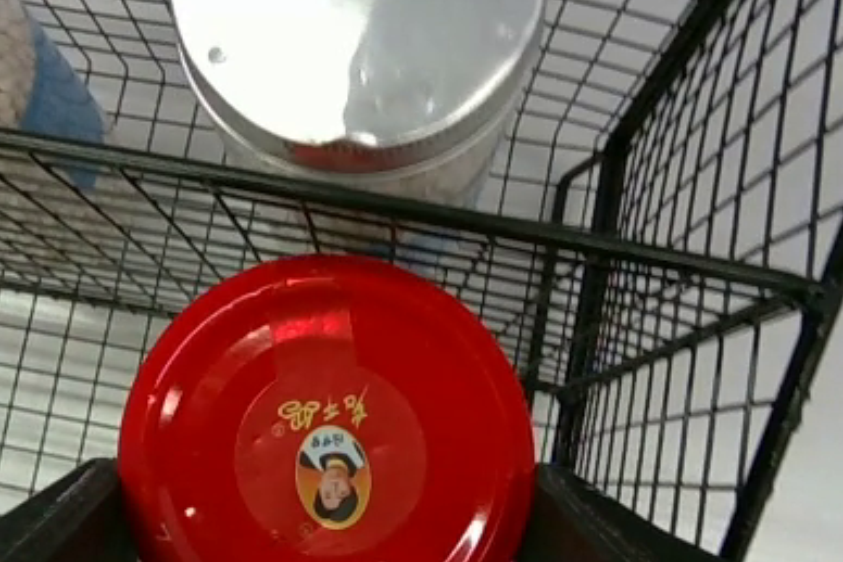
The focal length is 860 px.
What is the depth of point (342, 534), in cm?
12.8
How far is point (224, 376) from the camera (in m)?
0.130
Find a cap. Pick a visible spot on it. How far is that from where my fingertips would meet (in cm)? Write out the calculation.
Where the fingertips would meet: pixel (322, 481), depth ≈ 14.9 cm
Cap: pixel (326, 439), depth ≈ 12.9 cm
Forward = object depth - fingertip depth = 12.9 - 14.9 = -2.0 cm
Right of the fingertips ≈ 0.1 cm
Down from the fingertips ≈ -0.9 cm
Distance = √(forward² + right² + down²) = √((-2.0)² + 0.1² + (-0.9)²) = 2.2 cm
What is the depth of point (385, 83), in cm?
12.4
